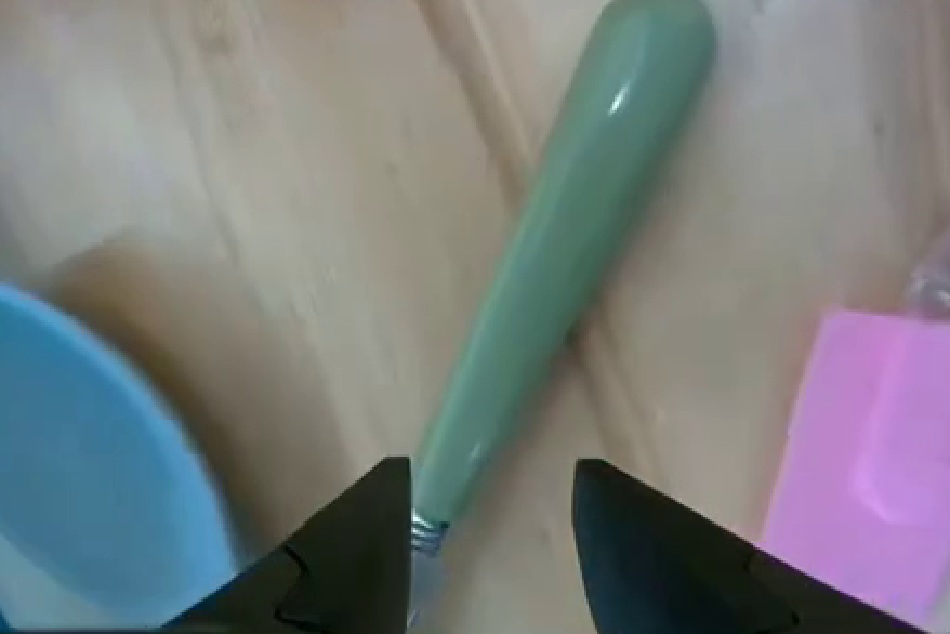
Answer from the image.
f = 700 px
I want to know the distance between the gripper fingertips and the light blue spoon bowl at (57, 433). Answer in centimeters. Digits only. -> 10
